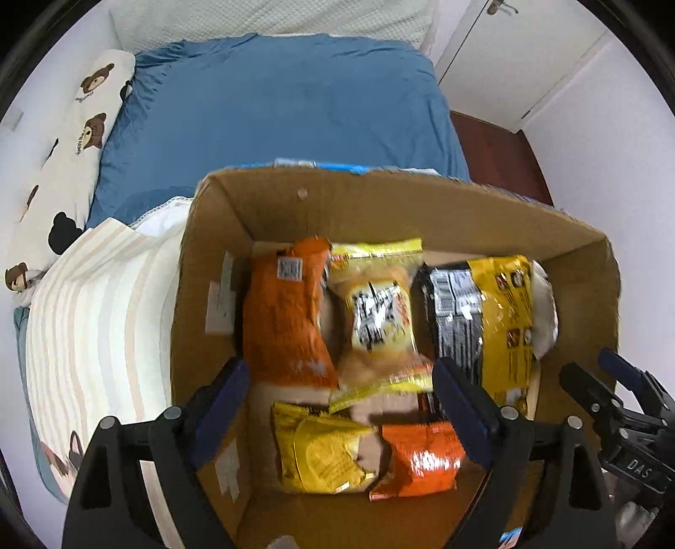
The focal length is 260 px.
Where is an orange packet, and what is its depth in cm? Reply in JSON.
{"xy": [284, 347], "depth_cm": 16.6}
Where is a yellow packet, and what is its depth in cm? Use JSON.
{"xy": [317, 447], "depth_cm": 15.7}
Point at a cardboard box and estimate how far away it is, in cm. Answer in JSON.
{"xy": [240, 208], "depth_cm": 14.6}
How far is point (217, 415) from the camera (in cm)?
7.6
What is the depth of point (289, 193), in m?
0.134
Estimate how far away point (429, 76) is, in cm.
73.0
